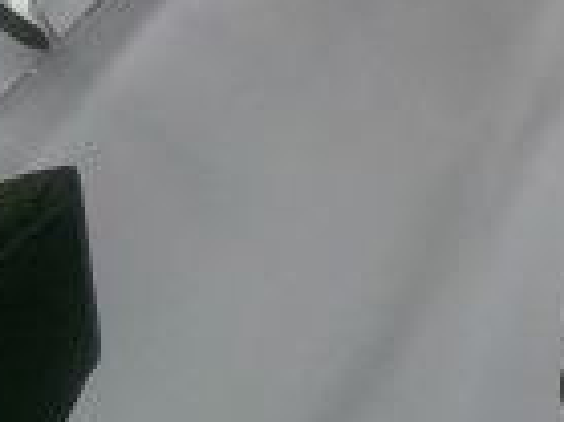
Q1. How far apart are the spot at pixel (34,79) and the spot at pixel (415,237) in real space, point to point?
A1. 13.8 cm

Q2. Distance of the spot at pixel (350,318) from the lens?
A2. 23.2 cm from the camera.

Q3. Given the spot at pixel (245,419) and the spot at pixel (79,83), return the one closer to the camera.
A3. I'd say the spot at pixel (245,419).

